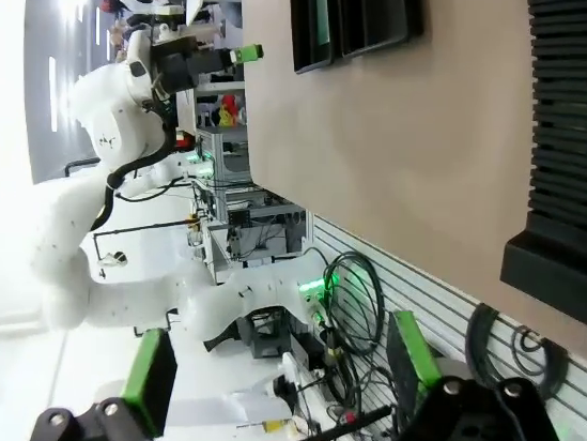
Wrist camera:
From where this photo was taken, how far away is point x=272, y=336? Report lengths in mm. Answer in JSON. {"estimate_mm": 3804}
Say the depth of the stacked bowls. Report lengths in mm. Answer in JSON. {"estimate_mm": null}
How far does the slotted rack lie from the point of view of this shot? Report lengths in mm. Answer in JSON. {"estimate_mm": 192}
